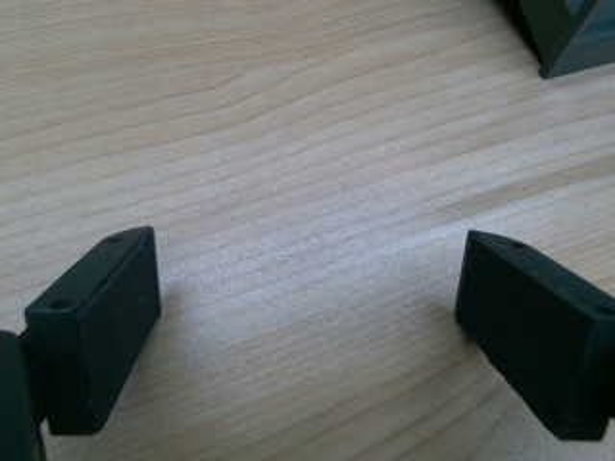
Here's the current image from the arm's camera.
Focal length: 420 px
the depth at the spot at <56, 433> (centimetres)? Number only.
6.6

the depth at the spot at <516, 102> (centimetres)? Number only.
15.4

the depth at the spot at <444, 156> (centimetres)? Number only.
14.0

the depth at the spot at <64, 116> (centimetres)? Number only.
13.6

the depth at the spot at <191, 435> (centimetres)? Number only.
9.5

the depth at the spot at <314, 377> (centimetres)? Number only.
10.4

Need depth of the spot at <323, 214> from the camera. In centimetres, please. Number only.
12.6

